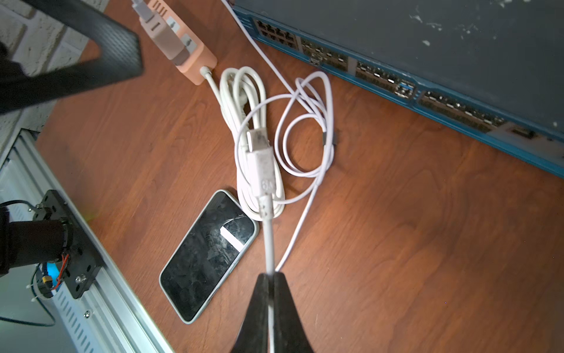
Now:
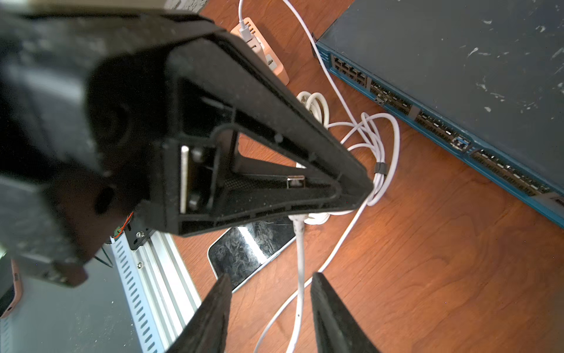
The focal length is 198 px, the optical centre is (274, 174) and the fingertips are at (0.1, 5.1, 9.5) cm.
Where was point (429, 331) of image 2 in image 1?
[408, 308]
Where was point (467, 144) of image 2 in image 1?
[412, 89]
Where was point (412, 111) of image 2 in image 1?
[350, 65]
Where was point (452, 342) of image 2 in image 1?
[433, 313]
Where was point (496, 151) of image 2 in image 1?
[443, 89]
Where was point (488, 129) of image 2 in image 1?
[431, 66]
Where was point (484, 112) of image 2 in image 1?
[423, 48]
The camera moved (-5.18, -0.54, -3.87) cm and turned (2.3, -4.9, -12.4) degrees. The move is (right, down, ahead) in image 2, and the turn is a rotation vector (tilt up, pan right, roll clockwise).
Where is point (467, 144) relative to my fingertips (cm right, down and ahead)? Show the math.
Same point in image 1: (412, 89)
Lens distortion: small, but non-square pixels can throw off triangulation
Estimated depth ≈ 20.9 cm
Right of the camera ≈ 20.5 cm
Down from the camera ≈ -2.9 cm
From the fingertips = (right, down, depth) - fingertips = (20.5, -2.9, 20.9) - (0.1, 5.1, 9.5) = (20.4, -8.0, 11.4) cm
Is that point where the fingertips would close? no
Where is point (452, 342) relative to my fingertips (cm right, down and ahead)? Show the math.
Same point in image 1: (433, 313)
Lens distortion: small, but non-square pixels can throw off triangulation
Estimated depth ≈ 19.8 cm
Right of the camera ≈ 17.9 cm
Down from the camera ≈ 15.7 cm
From the fingertips = (right, down, depth) - fingertips = (17.9, 15.7, 19.8) - (0.1, 5.1, 9.5) = (17.8, 10.6, 10.3) cm
Is that point where the fingertips would close? no
